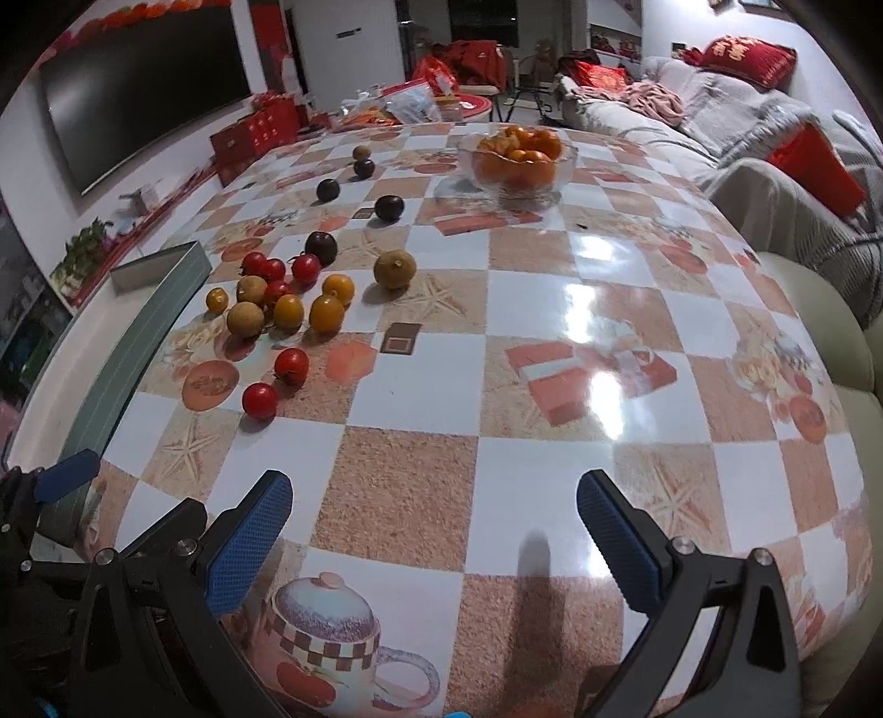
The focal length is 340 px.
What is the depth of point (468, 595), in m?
0.110
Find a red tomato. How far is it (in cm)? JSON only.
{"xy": [259, 400], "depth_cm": 16.0}
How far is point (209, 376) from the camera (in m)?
0.193
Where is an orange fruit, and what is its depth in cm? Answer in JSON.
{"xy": [338, 285], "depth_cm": 20.5}
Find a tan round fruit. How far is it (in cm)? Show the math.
Location: (393, 268)
Endpoints: (383, 285), (406, 251)
Size in the image = √((406 - 383)² + (285 - 251)²) = 41 px
Physical size ≈ 2.6 cm
Distance from the camera = focal length × physical size / size in the image = 340 × 2.6 / 41 = 21.6 cm
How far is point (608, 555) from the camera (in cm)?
8.1
